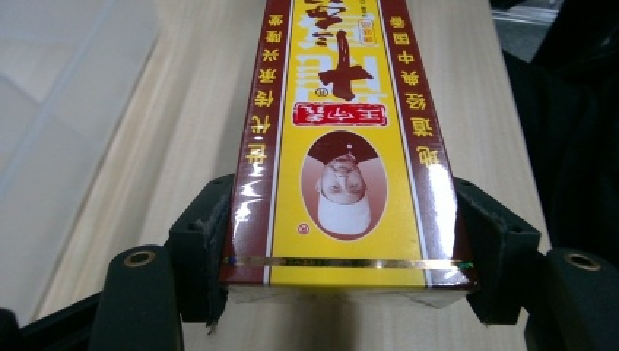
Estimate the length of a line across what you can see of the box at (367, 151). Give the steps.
Physical size ≈ 5.4 cm
Edge pixels: (241, 148), (444, 153)
Size in the image = √((444 − 241)² + (153 − 148)²) = 203 px
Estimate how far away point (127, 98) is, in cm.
18.0
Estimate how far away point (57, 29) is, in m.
0.190
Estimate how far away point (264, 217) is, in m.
0.075
